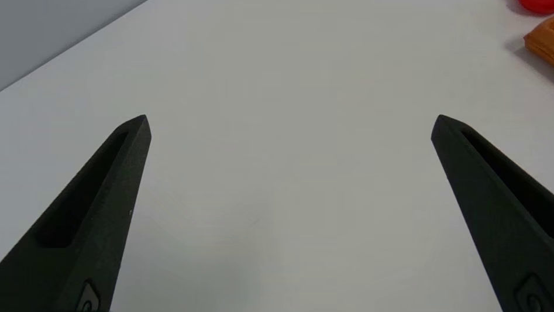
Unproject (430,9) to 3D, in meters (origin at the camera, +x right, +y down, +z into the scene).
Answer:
(0.162, -0.155, 0.396)

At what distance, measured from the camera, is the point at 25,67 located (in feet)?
1.614

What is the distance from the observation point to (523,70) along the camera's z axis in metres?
0.353

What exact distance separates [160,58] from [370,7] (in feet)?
0.834

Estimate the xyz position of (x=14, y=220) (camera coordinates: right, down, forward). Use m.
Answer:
(-0.303, 0.075, 0.428)

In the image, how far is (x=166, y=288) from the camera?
1.186 ft

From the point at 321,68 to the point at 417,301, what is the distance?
0.786 ft

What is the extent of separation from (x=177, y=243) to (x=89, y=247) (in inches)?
12.31

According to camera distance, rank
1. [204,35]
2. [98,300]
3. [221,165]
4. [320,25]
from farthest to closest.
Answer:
[204,35]
[320,25]
[221,165]
[98,300]

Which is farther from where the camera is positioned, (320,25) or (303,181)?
(320,25)

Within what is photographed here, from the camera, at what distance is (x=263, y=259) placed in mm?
350

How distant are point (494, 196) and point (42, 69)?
566 millimetres

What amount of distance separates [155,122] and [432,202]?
11.87 inches

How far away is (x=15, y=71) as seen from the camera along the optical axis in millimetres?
489

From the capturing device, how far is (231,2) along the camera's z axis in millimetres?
462

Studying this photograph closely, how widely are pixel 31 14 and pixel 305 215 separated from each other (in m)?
0.404

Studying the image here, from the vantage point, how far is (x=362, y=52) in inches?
15.64

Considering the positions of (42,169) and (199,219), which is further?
(42,169)

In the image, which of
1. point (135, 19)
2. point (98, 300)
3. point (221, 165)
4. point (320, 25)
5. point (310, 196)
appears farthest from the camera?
point (135, 19)

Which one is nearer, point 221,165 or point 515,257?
point 515,257

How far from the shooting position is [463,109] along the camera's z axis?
35.4 cm

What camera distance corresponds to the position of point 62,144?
448mm

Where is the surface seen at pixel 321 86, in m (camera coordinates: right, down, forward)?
(0.046, -0.073, 0.395)
